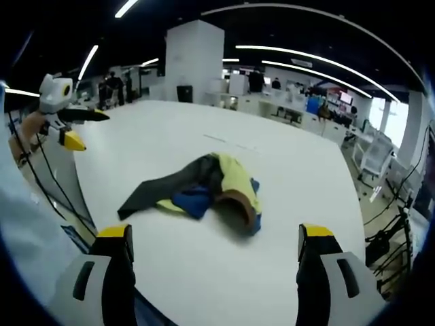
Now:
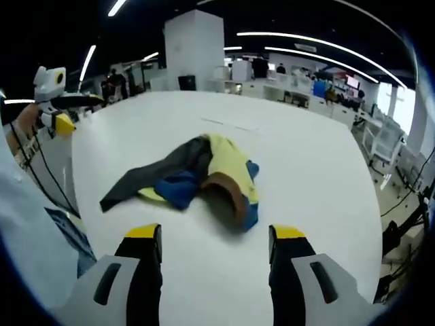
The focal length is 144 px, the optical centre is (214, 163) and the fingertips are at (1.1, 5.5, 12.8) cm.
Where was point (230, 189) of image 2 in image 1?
[243, 202]
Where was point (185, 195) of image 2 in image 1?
[201, 207]
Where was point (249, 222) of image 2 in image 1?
[255, 229]
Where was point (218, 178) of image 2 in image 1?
[232, 194]
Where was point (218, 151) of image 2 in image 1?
[229, 171]
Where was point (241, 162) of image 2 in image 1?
[249, 181]
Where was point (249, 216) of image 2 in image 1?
[256, 224]
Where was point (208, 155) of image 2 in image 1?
[218, 173]
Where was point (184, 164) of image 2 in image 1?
[196, 179]
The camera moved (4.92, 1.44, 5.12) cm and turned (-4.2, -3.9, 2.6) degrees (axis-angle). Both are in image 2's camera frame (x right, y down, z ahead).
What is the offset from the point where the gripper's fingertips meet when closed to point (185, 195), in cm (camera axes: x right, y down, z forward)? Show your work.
Match in image 1: (201, 207)
Lens distortion: small
Without the rotation = (201, 207) rotated by (4.2, 3.9, -2.6) degrees = (213, 196)
Disparity in x = 213 - 185 = 28 px
Pixels from centre = 213 - 214 = -1 px
Depth = (focal length × move right - pixels from centre × move ahead) / disparity = (144 × 4.92 - (-1) × 5.12) / 28 = (708.48 - (-5.12)) / 28 = 713.6 / 28 = 25.5 cm
Right of the camera ≈ -5.4 cm
Down from the camera ≈ 5.9 cm
Offset = (right, down, depth) - fingertips = (-5.4, 5.9, 25.5) - (1.1, 5.5, 12.8) = (-6.5, 0.4, 12.7) cm
Is that point where the fingertips would close? no
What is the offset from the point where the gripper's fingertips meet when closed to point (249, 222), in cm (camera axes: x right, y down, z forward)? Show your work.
Match in image 1: (255, 229)
Lens distortion: too large to triangulate
Estimated depth ≈ 20.1 cm
Right of the camera ≈ 5.2 cm
Down from the camera ≈ 8.9 cm
Offset = (right, down, depth) - fingertips = (5.2, 8.9, 20.1) - (1.1, 5.5, 12.8) = (4.1, 3.4, 7.3) cm
Is that point where the fingertips would close? no
